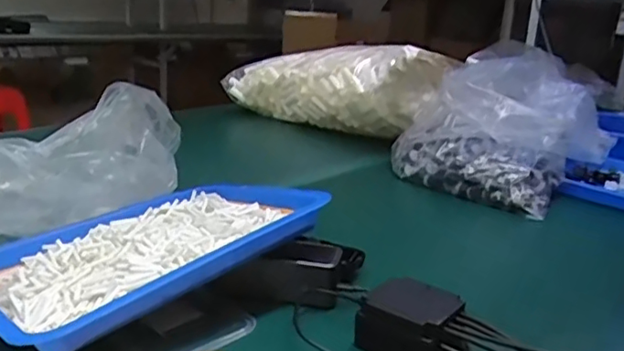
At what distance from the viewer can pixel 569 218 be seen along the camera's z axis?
101.6 centimetres

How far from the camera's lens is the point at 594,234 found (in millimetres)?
1033

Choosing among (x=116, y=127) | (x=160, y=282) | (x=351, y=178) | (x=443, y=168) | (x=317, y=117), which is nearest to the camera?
(x=160, y=282)

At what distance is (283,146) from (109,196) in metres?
0.775

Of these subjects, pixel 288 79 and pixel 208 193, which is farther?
pixel 288 79

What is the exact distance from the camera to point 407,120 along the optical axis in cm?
123.2

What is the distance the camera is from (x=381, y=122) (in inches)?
50.86

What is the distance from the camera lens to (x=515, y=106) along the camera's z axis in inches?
40.61

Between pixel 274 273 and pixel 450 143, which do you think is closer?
pixel 274 273

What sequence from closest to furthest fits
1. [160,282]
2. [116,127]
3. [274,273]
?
1. [160,282]
2. [274,273]
3. [116,127]

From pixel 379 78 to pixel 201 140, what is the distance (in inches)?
19.79

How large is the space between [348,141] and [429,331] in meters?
0.911

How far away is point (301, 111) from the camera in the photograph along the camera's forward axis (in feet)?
4.790

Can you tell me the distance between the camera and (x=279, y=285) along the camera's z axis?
62.1cm

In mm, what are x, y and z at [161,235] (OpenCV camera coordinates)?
(-150, 60, 605)

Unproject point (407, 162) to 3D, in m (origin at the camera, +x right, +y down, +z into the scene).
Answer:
(0.175, -0.024, 1.111)

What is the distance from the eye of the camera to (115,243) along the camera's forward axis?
0.634 meters

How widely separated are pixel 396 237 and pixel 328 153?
0.286 m

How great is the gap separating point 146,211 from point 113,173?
0.060m

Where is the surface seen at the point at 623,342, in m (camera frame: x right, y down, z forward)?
(0.613, 0.328, 1.195)

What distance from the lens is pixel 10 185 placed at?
637 mm

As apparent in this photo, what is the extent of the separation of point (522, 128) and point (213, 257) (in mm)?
693

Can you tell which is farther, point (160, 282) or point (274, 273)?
point (274, 273)
